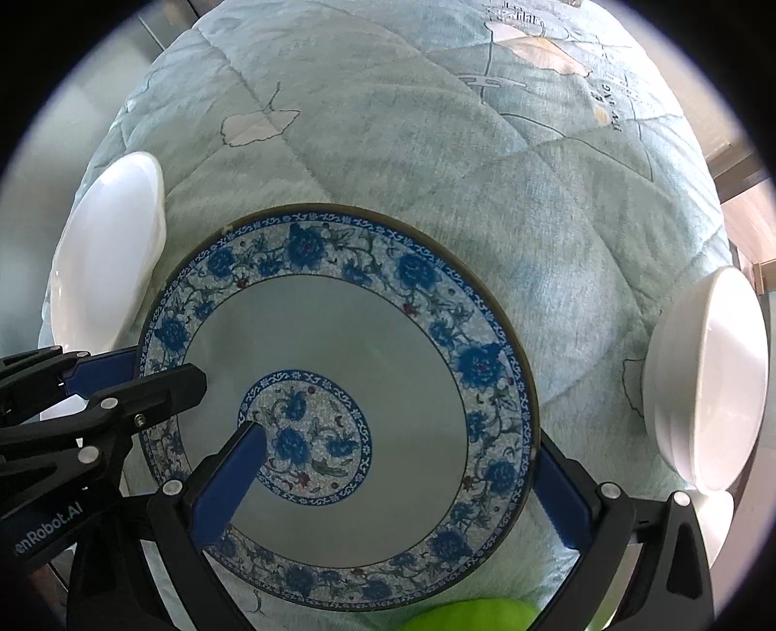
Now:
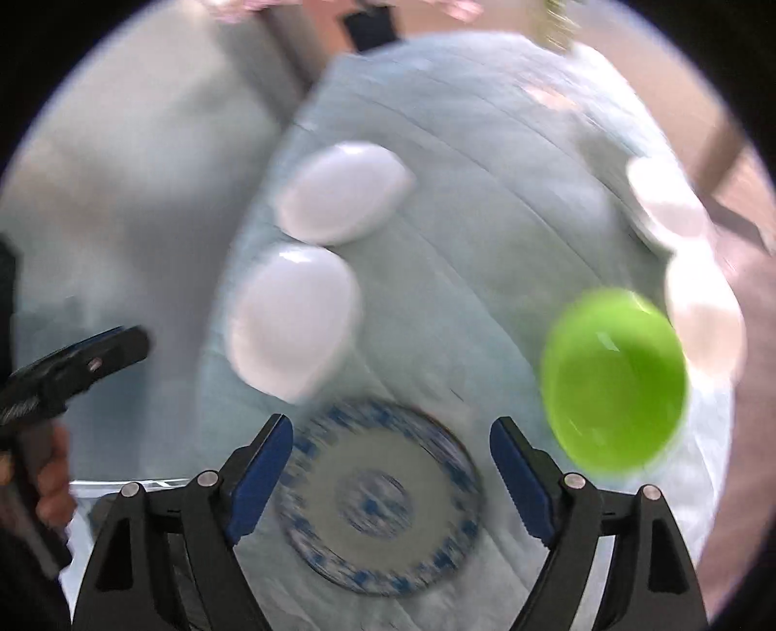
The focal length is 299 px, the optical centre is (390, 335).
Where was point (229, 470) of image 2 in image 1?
on the gripper
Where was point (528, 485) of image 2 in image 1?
on the gripper
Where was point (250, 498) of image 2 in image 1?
on the gripper
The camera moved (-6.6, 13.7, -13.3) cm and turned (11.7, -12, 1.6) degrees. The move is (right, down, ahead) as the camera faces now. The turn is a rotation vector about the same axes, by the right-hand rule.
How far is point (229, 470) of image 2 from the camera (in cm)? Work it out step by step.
Same point in image 1: it moves with the camera, so can't triangulate
Depth by eye ≈ 7.5 cm
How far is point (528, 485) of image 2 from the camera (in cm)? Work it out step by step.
Same point in image 1: it moves with the camera, so can't triangulate
Depth by eye ≈ 7.6 cm
